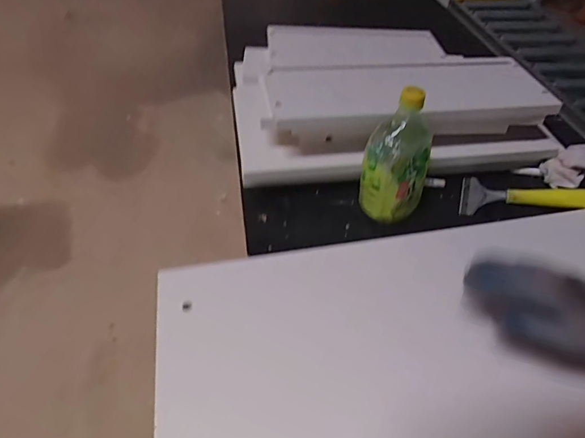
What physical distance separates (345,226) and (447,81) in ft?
1.17

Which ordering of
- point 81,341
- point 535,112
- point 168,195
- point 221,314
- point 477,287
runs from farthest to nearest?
point 168,195
point 81,341
point 535,112
point 221,314
point 477,287

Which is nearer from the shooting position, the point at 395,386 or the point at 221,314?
the point at 395,386

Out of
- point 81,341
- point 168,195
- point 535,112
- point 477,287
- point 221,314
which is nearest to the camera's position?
point 477,287

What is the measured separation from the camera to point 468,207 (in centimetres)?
65.2

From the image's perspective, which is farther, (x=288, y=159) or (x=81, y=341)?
(x=81, y=341)

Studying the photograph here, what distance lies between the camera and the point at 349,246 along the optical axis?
56.9 centimetres

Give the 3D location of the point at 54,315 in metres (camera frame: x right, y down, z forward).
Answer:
(-0.785, 0.328, 1.521)

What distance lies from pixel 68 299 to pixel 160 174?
55.9cm

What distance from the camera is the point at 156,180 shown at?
69.06 inches

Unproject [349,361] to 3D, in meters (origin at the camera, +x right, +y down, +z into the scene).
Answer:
(0.067, 0.167, 0.480)

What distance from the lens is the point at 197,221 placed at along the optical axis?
1768 mm

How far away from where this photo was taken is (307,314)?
52.0cm

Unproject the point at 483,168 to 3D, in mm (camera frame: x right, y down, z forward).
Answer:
(332, -88, 712)

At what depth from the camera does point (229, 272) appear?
1.743ft

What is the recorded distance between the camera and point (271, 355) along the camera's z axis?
49.3cm

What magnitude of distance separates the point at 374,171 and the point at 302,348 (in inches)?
9.75

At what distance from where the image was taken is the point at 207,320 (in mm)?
498

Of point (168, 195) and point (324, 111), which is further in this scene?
point (168, 195)

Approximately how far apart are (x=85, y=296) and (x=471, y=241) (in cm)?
138.7

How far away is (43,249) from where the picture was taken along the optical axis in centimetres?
161.4

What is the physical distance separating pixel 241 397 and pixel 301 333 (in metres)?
0.10

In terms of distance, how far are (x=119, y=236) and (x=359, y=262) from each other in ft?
4.39
